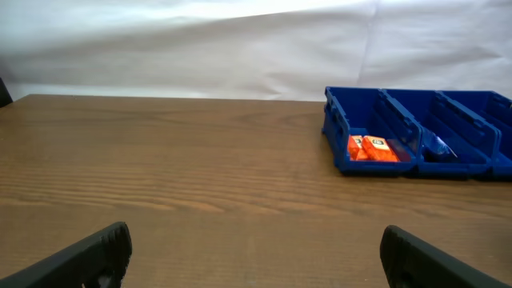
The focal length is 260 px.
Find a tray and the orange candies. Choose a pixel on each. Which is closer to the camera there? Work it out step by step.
Tray: at (376, 108), depth ≈ 45.6 cm
Orange candies: at (368, 148), depth ≈ 38.4 cm
Compare the depths: 38.4 < 45.6
Answer: orange candies
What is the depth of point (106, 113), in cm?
53.6
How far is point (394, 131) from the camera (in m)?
0.395
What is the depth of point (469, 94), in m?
0.456
